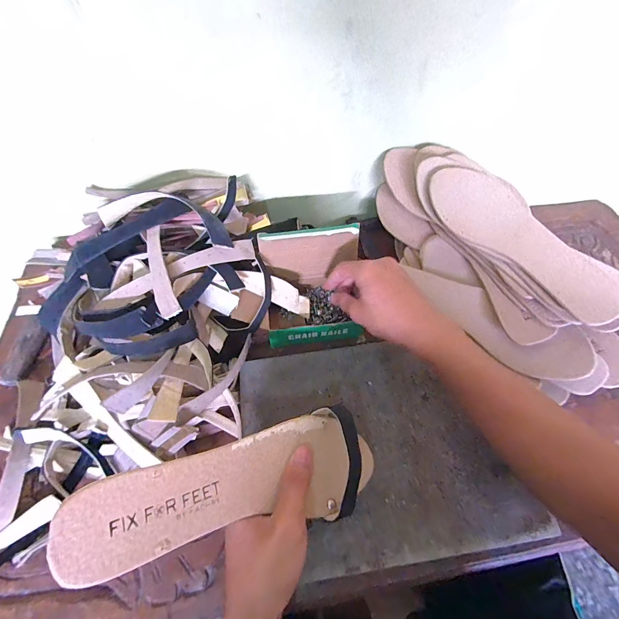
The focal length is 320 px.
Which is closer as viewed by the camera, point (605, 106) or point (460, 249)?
point (460, 249)

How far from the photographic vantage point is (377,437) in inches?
13.65

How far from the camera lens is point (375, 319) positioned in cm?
31.5

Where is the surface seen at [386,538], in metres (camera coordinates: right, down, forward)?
(0.072, 0.213, 0.301)

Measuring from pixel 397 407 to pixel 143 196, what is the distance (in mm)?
360

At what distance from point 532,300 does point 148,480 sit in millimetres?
388

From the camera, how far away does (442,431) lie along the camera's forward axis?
0.35 meters

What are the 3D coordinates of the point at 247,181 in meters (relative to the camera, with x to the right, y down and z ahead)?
(-0.084, -0.173, 0.434)

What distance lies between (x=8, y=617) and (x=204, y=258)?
354mm

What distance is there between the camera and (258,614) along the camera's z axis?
21.2 centimetres

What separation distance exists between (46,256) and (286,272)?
1.054 feet

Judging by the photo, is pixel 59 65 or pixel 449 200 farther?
pixel 59 65

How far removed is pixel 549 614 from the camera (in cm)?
38.8

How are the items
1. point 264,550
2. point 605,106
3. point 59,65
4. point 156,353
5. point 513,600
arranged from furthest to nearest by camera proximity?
point 605,106, point 59,65, point 513,600, point 156,353, point 264,550

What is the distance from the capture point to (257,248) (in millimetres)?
373

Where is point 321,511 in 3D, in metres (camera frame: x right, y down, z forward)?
(0.010, 0.169, 0.270)

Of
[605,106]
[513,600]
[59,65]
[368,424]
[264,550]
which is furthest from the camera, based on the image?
[605,106]

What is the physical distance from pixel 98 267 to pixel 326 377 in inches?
10.47

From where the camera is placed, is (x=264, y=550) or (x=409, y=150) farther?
(x=409, y=150)

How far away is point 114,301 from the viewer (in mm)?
308

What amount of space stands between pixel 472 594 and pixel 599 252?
0.53 metres

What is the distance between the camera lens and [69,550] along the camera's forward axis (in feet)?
0.58

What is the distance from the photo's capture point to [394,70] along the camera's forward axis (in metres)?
0.34
